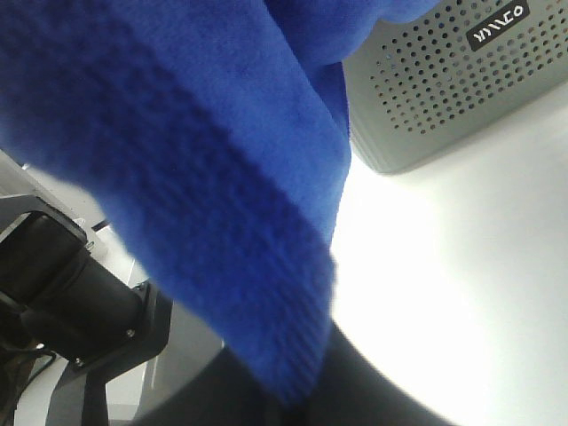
How far is the point at 564,309 from where the picture was taken? Say it as you would aloud.
three hundred four millimetres
Quick one: depth of the point at 461,90? Say it as you would aloud.
four hundred forty millimetres
Camera distance of the point at 461,260? Say it as you would aloud.
three hundred seventy-six millimetres
Depth reading at the point at 397,114? Say it as you would aloud.
four hundred forty-six millimetres
So which is further, the point at 348,384 or the point at 135,372?
the point at 135,372
In three-dimensional space, how far apart are the point at 461,90 and the point at 135,372? Say it as you would aloud.
four hundred fifty-nine millimetres
